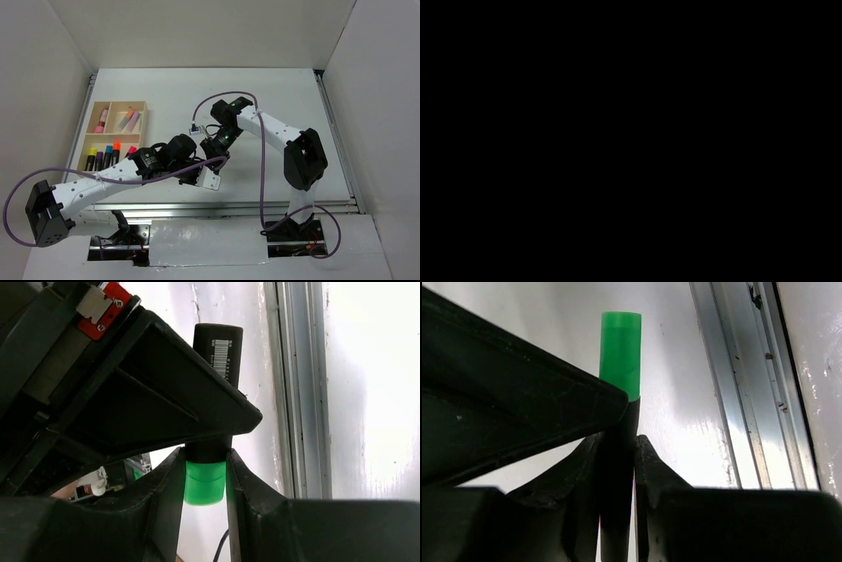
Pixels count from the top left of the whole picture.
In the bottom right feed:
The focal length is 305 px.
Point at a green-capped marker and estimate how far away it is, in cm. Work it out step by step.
Location: (619, 365)
Opposite edges: (600, 356), (640, 357)
Size in the image = sqrt((640 - 600)^2 + (357 - 356)^2) = 40 px
Real size ≈ 1.5 cm
Distance = focal length * real size / size in the image = 305 * 1.5 / 40 = 11.4 cm
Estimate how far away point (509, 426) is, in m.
0.09
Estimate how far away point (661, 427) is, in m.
0.29
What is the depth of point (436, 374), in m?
0.08
